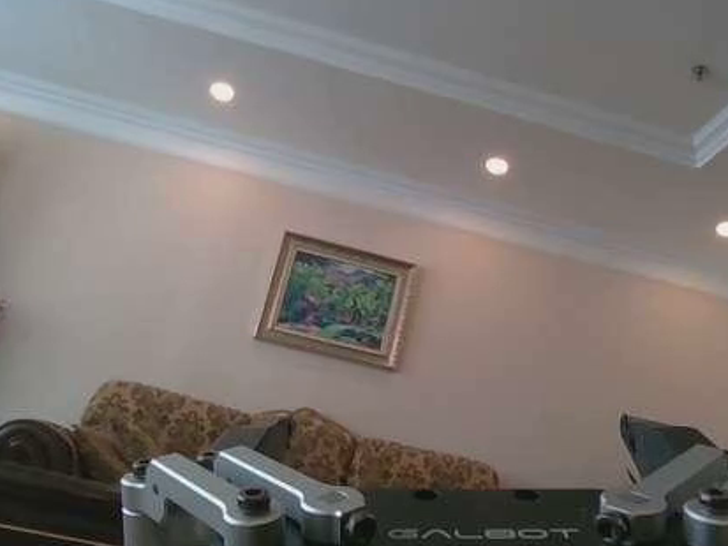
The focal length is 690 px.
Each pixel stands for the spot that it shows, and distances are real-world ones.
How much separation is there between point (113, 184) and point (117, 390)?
1220 mm

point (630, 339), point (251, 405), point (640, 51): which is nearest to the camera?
point (640, 51)

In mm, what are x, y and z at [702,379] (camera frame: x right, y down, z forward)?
(2029, 643, 3970)

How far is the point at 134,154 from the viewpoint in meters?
3.98

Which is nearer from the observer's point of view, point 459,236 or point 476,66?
point 476,66

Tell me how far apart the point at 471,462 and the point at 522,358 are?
2.499 feet

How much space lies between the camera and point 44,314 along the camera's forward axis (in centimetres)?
364.7

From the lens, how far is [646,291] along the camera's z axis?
4115mm

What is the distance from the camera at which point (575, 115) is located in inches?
128.08

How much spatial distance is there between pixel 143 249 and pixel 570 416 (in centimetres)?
252.0

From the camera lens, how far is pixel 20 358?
11.700 ft

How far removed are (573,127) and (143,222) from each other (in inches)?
91.62

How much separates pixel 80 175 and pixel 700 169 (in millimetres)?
3277

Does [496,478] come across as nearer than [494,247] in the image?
Yes

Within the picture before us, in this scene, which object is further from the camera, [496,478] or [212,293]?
[212,293]

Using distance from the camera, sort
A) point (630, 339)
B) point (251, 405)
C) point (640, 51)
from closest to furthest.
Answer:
1. point (640, 51)
2. point (251, 405)
3. point (630, 339)

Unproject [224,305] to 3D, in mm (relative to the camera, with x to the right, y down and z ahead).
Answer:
(-740, 176, 3776)

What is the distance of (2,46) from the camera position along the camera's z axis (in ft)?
12.30

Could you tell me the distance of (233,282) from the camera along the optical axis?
381.9cm

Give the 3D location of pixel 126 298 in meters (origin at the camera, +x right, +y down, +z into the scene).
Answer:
(-1.239, 0.135, 3.724)

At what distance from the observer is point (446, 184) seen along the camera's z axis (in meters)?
4.03

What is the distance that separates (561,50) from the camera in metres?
2.91

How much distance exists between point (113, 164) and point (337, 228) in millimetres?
1283
